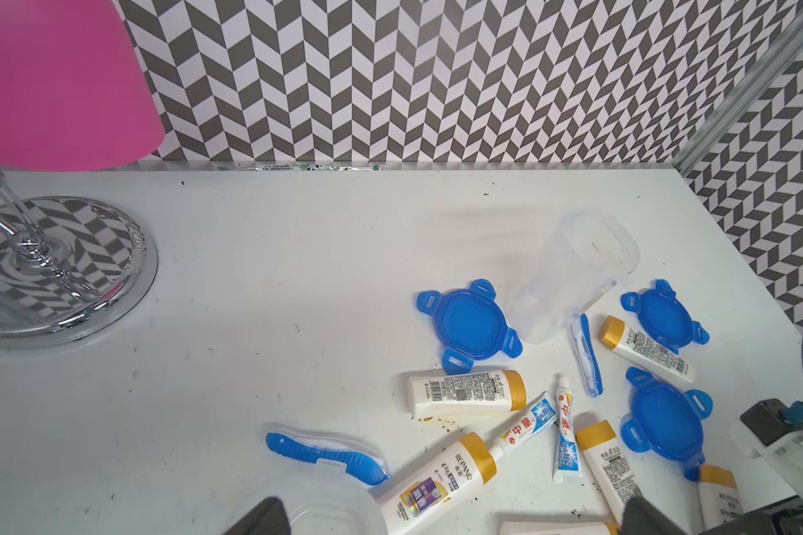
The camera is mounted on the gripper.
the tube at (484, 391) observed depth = 34.2 centimetres
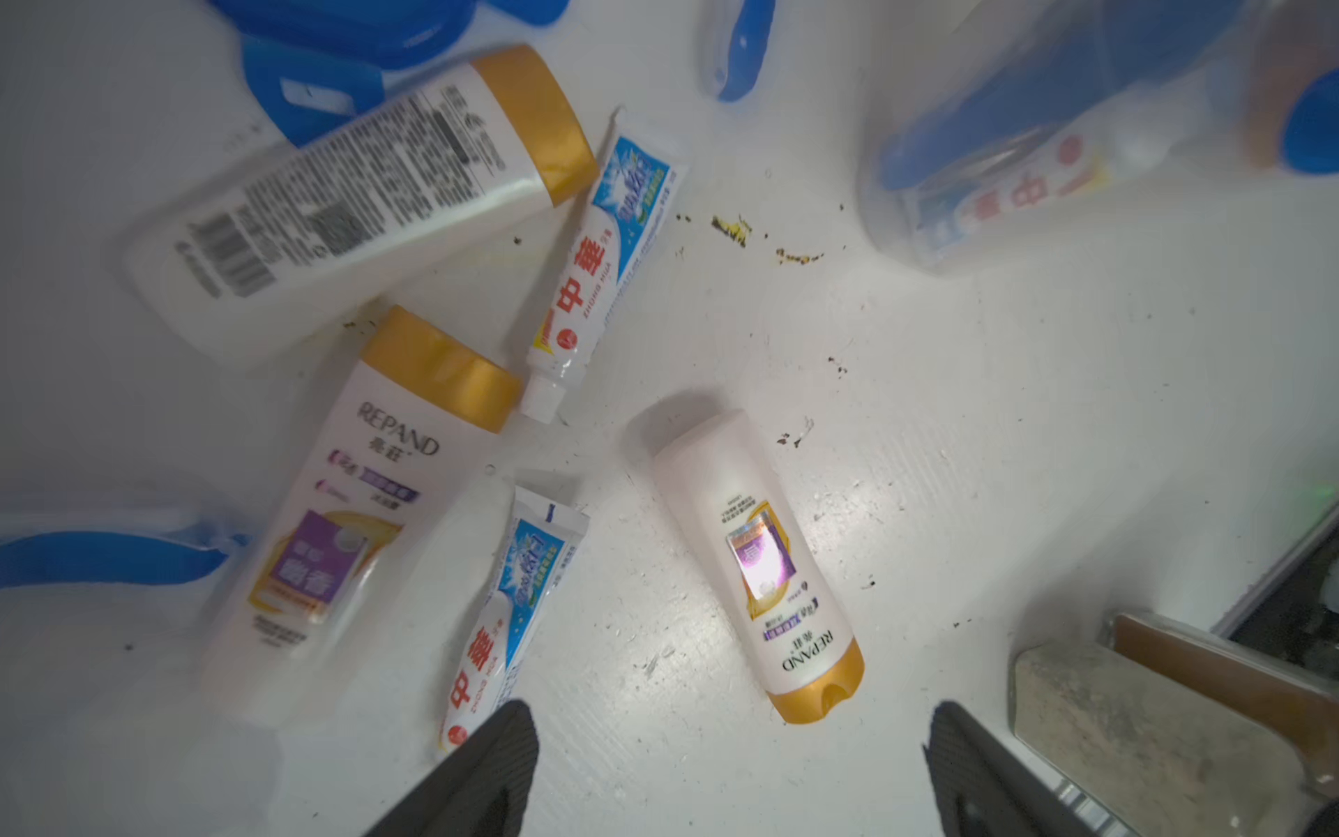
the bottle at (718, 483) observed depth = 16.7 centimetres
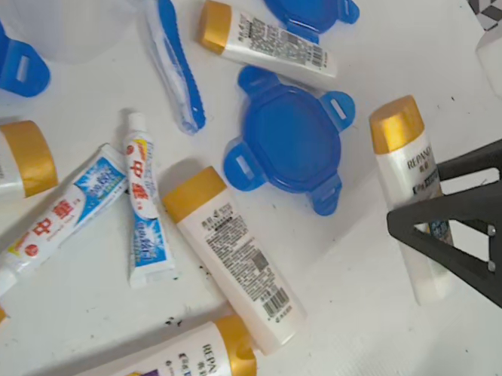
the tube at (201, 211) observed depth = 33.4 centimetres
